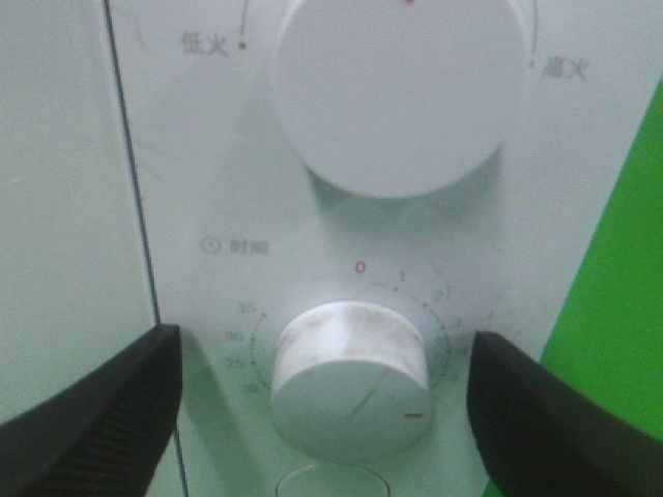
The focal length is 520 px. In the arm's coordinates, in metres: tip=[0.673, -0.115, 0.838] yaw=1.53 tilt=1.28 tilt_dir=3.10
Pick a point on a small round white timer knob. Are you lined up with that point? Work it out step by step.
Small round white timer knob: pixel (347, 378)
Spot straight below the gripper: (332, 364)
Offset right in the image ≈ 0.003 m
Offset up in the image ≈ -0.009 m
Image right, in the arm's axes = (cos(yaw), sin(yaw)) = (cos(1.53), sin(1.53)) = (0.041, 0.999)
Image up, in the arm's axes = (-sin(yaw), cos(yaw)) = (-0.999, 0.041)
Move = offset right × image right + offset up × image up = 0.003 × (0.041, 0.999) + (-0.009) × (-0.999, 0.041) = (0.009, 0.003) m
Goal = tip + move = (0.673, -0.115) + (0.009, 0.003) = (0.682, -0.112) m
Distance to move = √(0.009² + 0.003²) = 0.009 m
Lined up (within 0.02 m)? 0.009 < 0.02, so yes
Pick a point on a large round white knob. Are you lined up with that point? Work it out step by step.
Large round white knob: pixel (399, 93)
Spot straight below the gripper: (332, 364)
Offset right in the image ≈ 0.008 m
Offset up in the image ≈ -0.005 m, after correcting for the viewing angle (in raw pixels, the point is above the landing spot)
Image right, in the arm's axes = (cos(yaw), sin(yaw)) = (cos(1.53), sin(1.53)) = (0.041, 0.999)
Image up, in the arm's axes = (-sin(yaw), cos(yaw)) = (-0.999, 0.041)
Move = offset right × image right + offset up × image up = 0.008 × (0.041, 0.999) + (-0.005) × (-0.999, 0.041) = (0.005, 0.008) m
Goal = tip + move = (0.673, -0.115) + (0.005, 0.008) = (0.678, -0.107) m
Distance to move = √(0.005² + 0.008²) = 0.009 m
Lined up (within 0.02 m)? 0.009 < 0.02, so yes
